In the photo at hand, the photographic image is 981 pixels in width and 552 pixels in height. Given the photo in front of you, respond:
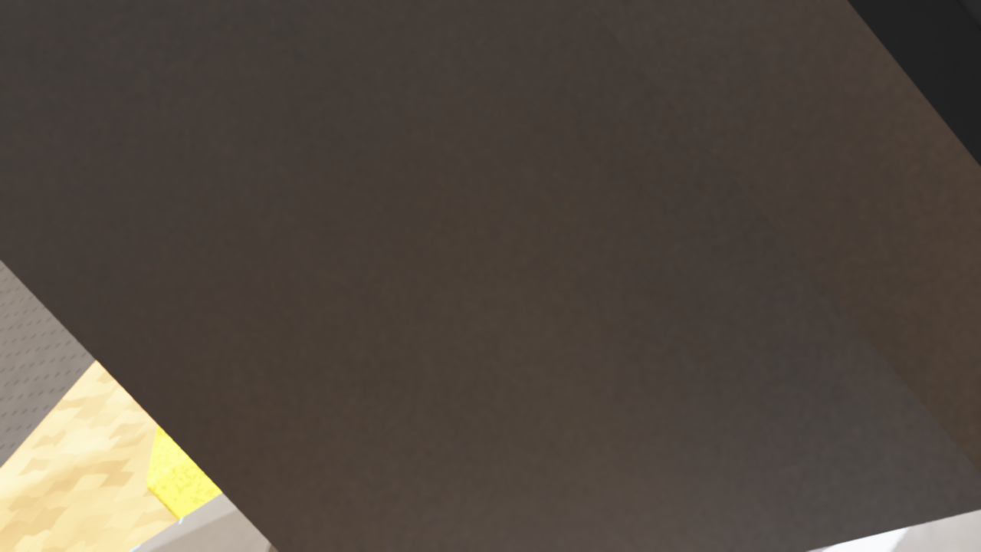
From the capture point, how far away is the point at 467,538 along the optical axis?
2.653 feet

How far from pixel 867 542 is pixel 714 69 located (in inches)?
13.06

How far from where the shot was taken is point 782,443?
28.29 inches

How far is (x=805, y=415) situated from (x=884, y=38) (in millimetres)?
151

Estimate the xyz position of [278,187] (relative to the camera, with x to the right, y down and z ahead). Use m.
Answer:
(-0.052, -0.022, 0.742)

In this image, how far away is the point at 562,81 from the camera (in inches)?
26.28

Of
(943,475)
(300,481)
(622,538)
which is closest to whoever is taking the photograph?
(943,475)

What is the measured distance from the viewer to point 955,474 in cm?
69.7

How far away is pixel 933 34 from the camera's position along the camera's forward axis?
0.588m

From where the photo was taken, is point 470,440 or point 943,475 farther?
point 470,440

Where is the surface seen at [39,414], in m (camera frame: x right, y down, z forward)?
(-0.657, 0.202, 4.377)

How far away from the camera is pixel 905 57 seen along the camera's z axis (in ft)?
1.906

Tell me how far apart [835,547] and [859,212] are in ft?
1.047

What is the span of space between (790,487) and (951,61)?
0.168 m

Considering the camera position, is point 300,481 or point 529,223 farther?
point 300,481

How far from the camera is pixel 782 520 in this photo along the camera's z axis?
0.739m

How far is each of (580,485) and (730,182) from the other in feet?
0.431

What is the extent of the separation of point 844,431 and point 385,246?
122 mm

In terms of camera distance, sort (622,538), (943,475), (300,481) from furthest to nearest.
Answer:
(300,481) → (622,538) → (943,475)

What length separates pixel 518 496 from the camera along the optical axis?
0.784 metres

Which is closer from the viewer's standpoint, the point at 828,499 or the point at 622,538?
the point at 828,499

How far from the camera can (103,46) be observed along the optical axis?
2.414 ft

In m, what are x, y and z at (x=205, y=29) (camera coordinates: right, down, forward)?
(-0.068, -0.058, 0.713)
